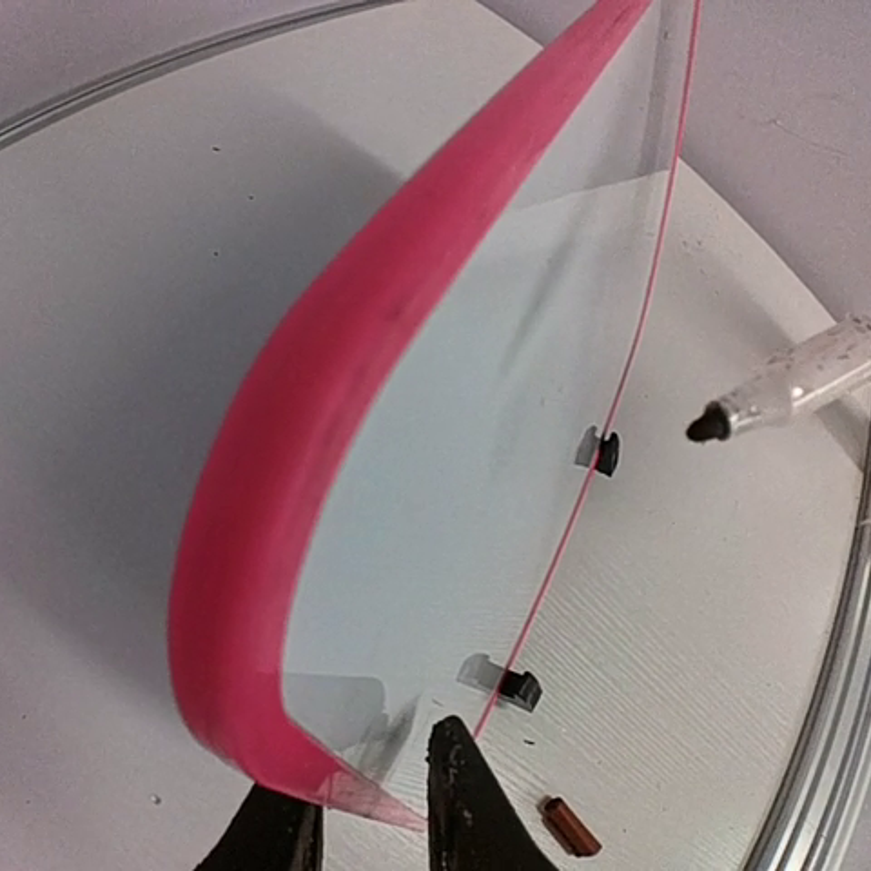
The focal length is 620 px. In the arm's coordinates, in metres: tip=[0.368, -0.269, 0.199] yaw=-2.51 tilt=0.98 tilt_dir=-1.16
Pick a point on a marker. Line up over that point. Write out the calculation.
Marker: pixel (792, 376)
Going straight down, the gripper lands at: (253, 731)
Gap right in the picture ≈ 0.028 m
Gap up in the picture ≈ 0.034 m
Picture right, in the arm's axes = (cos(yaw), sin(yaw)) = (cos(-2.51), sin(-2.51)) = (-0.807, -0.590)
Picture up, in the arm's axes = (-sin(yaw), cos(yaw)) = (0.590, -0.807)
Move = gap right · picture right + gap up · picture up = 0.028 · (-0.807, -0.590) + 0.034 · (0.590, -0.807) = (-0.003, -0.044) m
New position = tip + move = (0.368, -0.269) + (-0.003, -0.044) = (0.365, -0.313) m
Length of the move = √((-0.003)² + (-0.044)²) = 0.044 m
Lined up before moving (within 0.02 m)? 0.044 ≥ 0.02, so no
